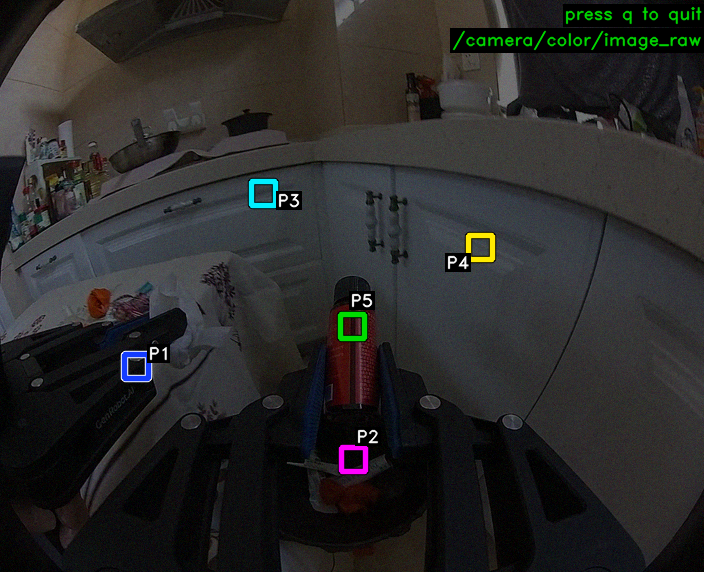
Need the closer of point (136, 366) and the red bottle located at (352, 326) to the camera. Point (136, 366)
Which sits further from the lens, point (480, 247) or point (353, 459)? Point (353, 459)
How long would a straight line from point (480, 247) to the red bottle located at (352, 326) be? 0.241 m
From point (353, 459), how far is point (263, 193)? 0.693 m
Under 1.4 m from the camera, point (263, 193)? Yes
